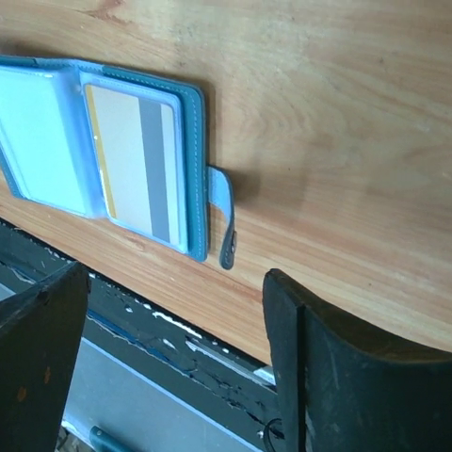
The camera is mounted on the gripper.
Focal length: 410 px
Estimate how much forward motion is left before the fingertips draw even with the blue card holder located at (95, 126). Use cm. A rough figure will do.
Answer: 9 centimetres
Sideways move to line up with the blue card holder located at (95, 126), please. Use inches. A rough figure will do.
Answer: Left: 2 inches
